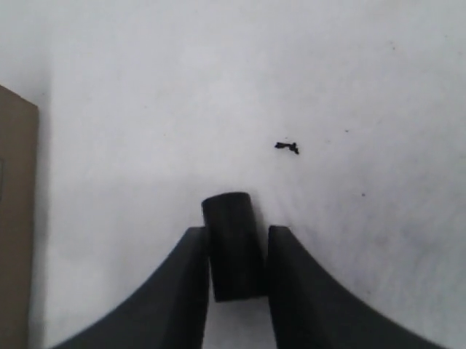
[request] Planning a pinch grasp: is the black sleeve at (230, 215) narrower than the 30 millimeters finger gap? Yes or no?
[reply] yes
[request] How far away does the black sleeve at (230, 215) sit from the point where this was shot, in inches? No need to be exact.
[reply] 4 inches
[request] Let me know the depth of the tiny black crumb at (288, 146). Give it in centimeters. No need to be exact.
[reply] 13 centimeters
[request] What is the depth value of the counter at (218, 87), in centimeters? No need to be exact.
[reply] 15 centimeters
